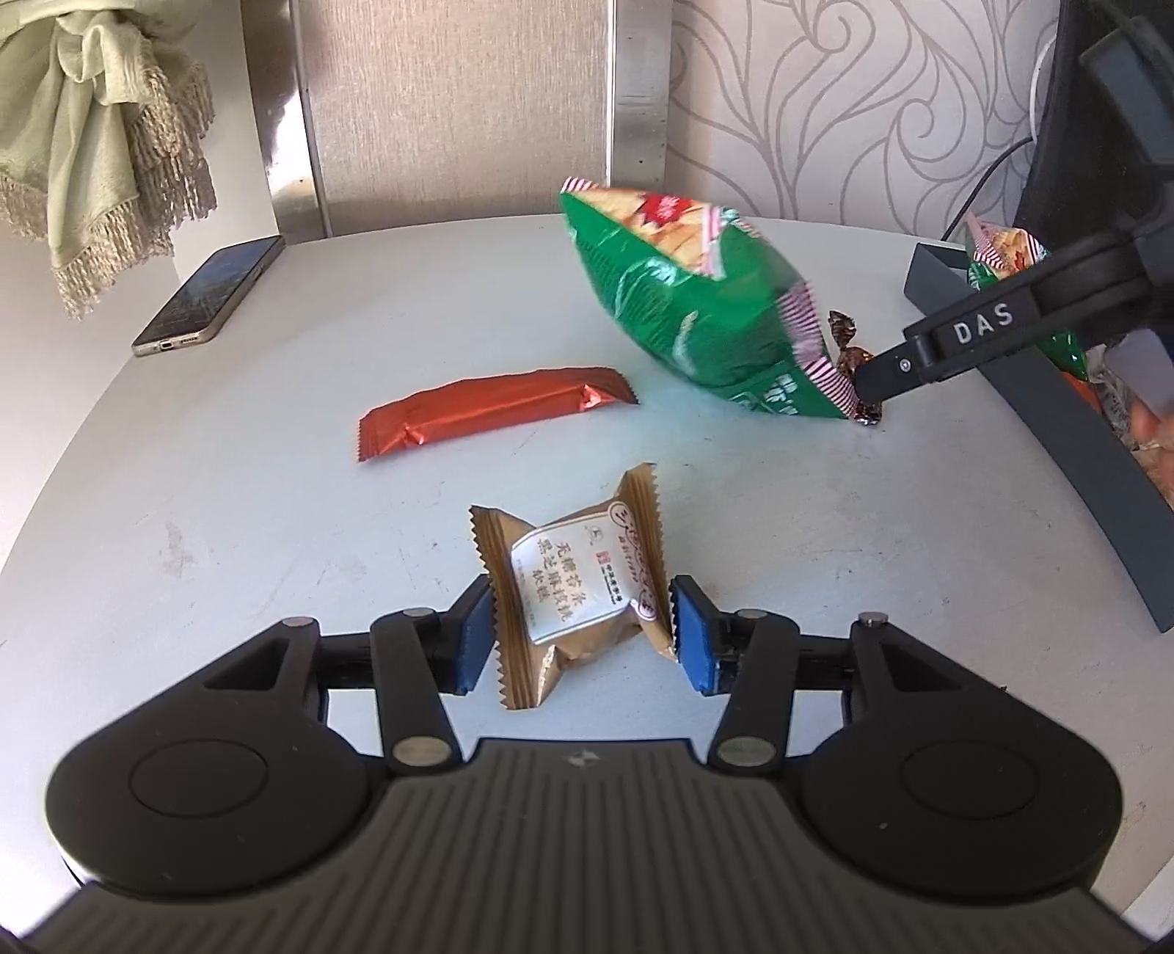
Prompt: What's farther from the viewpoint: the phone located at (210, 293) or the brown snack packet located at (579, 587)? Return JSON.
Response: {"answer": "phone"}

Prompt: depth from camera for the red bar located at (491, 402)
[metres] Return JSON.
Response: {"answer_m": 0.223}

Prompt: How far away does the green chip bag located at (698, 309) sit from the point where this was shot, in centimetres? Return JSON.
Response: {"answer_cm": 18.5}

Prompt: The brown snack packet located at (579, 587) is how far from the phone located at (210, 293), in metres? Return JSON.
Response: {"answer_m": 0.374}

